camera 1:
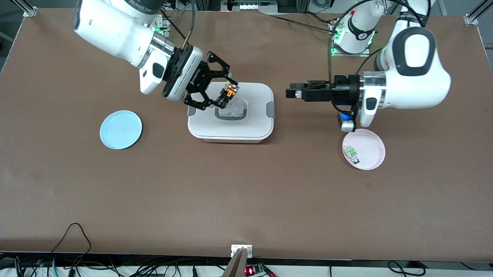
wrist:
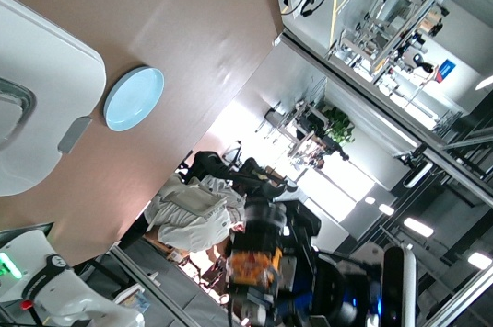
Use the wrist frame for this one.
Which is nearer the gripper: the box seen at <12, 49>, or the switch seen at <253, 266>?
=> the switch
